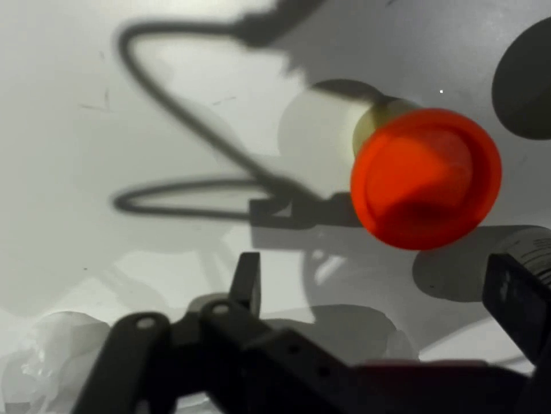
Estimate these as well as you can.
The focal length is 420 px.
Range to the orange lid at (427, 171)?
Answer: That's 15.7cm.
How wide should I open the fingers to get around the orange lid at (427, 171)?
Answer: That'd be about 5.4cm.
